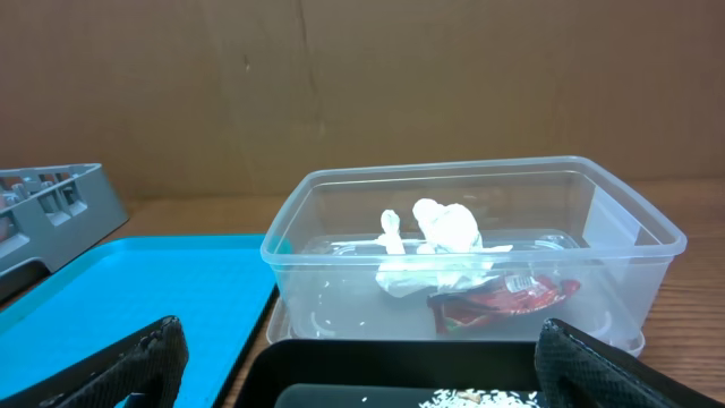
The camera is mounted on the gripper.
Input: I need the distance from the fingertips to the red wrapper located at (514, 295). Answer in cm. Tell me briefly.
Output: Looks like 22.1 centimeters.
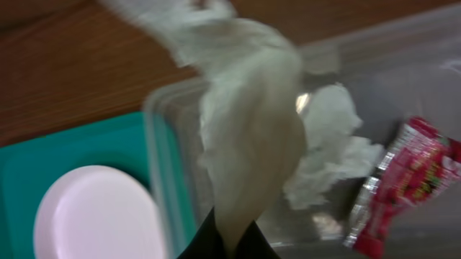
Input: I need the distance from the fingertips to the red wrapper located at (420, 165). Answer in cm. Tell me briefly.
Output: Looks like 21.3 centimeters.
